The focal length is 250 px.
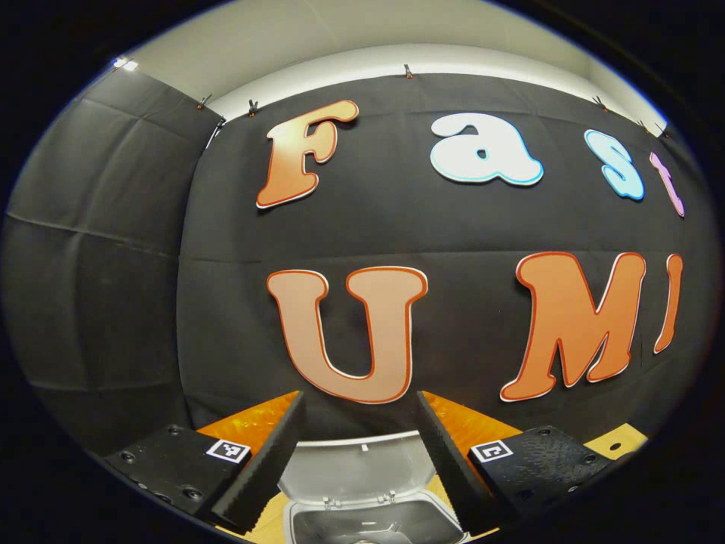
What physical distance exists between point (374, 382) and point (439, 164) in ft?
1.68

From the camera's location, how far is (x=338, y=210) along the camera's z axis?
0.49 meters

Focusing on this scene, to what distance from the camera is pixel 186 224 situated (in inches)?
21.36

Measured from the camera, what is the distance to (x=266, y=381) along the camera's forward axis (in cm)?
49.1

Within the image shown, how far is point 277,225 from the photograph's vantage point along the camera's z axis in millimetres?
531

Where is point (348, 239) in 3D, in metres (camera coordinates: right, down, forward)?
(-0.028, -0.074, 0.475)

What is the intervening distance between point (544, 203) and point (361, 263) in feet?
1.29

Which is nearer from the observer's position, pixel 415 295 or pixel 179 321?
pixel 415 295

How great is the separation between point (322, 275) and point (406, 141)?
0.38 metres

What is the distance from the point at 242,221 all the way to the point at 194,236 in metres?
0.16

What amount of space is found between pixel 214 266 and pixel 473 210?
0.60 m

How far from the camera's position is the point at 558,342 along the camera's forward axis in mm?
324

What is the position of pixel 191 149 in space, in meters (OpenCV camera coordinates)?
(-0.552, -0.457, 0.544)

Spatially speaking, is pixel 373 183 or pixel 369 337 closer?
pixel 369 337

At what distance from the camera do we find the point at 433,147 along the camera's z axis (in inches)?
17.43

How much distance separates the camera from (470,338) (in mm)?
385

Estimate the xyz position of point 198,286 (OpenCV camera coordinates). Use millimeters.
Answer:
(-419, 40, 515)

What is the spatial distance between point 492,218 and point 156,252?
0.78m

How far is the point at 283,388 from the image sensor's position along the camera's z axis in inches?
19.25

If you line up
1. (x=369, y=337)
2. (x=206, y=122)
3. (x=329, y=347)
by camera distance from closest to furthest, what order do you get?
(x=369, y=337) → (x=329, y=347) → (x=206, y=122)

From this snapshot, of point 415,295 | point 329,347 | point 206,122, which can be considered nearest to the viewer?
point 415,295

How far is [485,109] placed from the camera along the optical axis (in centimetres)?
40.4

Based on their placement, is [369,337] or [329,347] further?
[329,347]
